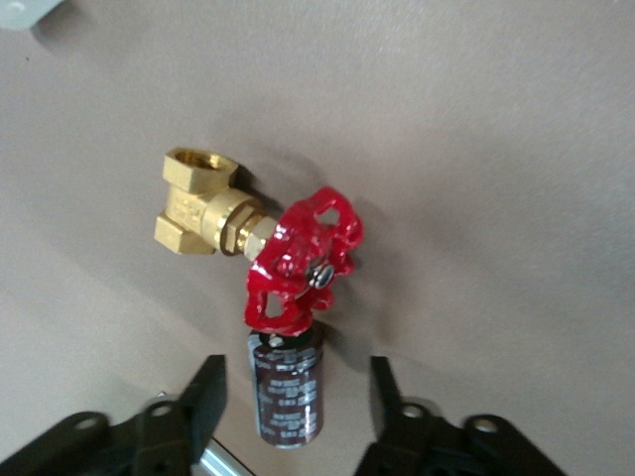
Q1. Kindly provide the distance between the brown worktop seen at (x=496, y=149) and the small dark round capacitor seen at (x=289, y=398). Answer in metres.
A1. 0.115

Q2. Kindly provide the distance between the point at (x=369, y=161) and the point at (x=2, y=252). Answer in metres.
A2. 0.202

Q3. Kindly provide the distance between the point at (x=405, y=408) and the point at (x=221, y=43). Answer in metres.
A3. 0.136

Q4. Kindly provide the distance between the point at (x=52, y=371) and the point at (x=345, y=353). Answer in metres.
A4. 0.185

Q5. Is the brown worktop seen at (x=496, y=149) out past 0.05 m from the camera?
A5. yes

